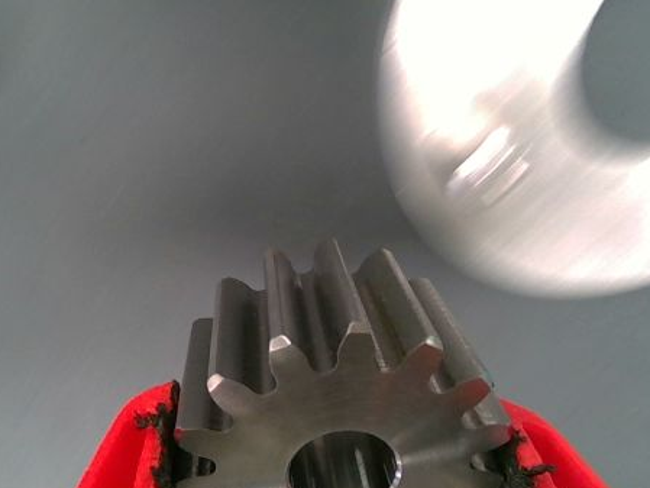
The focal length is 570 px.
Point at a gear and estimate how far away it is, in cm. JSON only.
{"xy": [340, 414], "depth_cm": 7.6}
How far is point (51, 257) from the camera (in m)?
0.17
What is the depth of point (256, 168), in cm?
16.2
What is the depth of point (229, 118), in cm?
15.4
